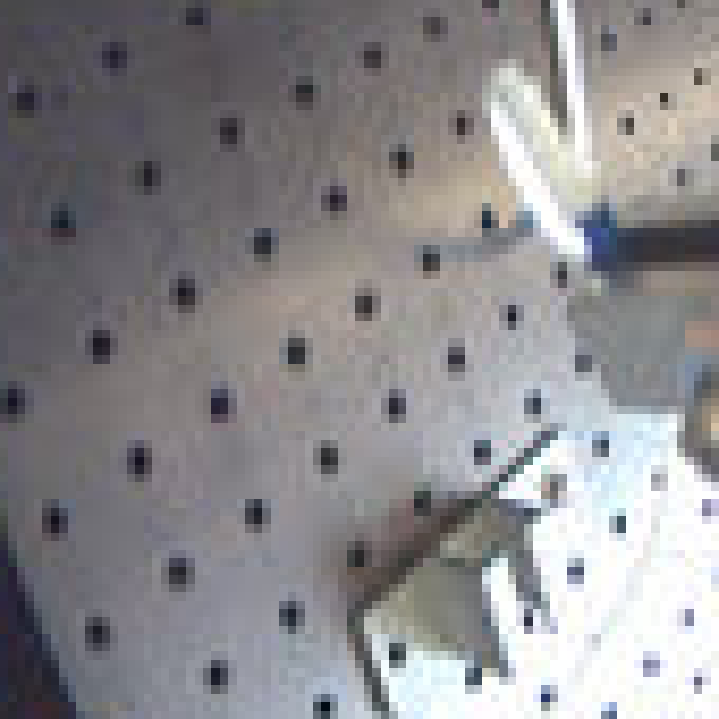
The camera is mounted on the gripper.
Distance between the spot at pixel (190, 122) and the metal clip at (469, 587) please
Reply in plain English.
About 4.9 in, straight-line.
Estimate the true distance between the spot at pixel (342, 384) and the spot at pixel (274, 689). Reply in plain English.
2.7 in
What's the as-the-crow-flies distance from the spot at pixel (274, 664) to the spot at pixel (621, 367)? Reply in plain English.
About 5.8 in apart.
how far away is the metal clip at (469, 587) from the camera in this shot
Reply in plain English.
It's about 10.0 in away.
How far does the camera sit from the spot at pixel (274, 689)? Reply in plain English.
9.6 in or so.
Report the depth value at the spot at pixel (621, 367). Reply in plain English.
4.9 in, roughly.
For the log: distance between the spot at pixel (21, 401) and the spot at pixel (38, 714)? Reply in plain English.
The distance is about 11.9 in.
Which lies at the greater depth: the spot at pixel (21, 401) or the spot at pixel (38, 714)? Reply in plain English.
the spot at pixel (38, 714)
